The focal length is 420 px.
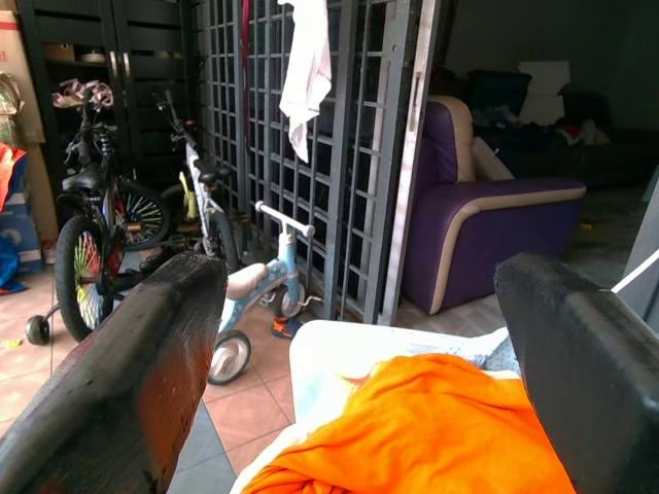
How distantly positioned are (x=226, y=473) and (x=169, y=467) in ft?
3.52

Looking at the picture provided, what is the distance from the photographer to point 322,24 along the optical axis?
1.15m

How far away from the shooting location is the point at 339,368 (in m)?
0.46

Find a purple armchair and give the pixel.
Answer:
(485,232)

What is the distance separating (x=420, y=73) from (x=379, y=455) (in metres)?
1.06

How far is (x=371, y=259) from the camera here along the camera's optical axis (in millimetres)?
1311

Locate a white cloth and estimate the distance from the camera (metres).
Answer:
(306, 62), 1.230 metres

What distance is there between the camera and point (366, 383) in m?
0.42

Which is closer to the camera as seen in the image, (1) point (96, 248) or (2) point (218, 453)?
(2) point (218, 453)

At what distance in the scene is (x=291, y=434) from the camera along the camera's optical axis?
407 millimetres

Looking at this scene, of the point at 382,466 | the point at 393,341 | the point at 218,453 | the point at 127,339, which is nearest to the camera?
the point at 127,339

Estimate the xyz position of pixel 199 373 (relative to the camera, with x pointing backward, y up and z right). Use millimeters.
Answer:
(-84, -26, -27)

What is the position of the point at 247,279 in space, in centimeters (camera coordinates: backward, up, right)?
(-133.4, -12.1, -26.6)

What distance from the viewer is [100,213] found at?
4.812 ft

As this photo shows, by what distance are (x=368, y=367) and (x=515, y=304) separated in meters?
0.38

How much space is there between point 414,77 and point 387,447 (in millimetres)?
1057

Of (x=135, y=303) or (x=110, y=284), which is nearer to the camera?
(x=135, y=303)

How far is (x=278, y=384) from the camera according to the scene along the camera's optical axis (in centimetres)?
124.9

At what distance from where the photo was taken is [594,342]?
66 millimetres
